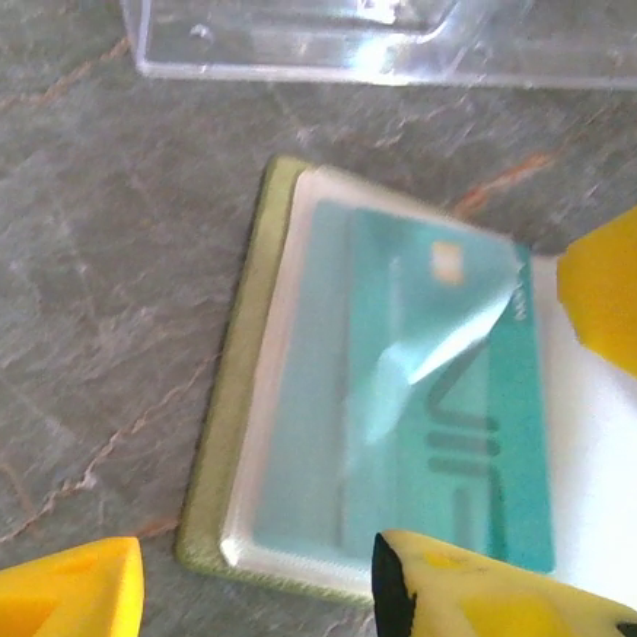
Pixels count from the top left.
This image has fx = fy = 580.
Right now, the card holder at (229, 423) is 4 centimetres from the gripper tips.
